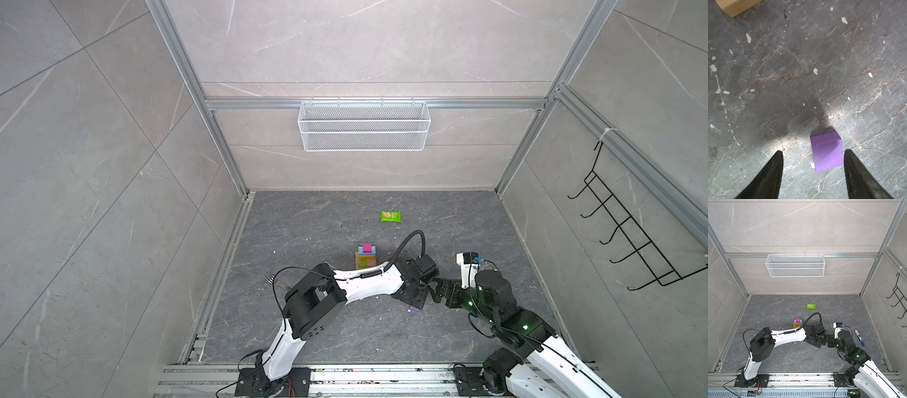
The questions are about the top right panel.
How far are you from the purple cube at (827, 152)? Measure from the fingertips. 0.020m in a straight line.
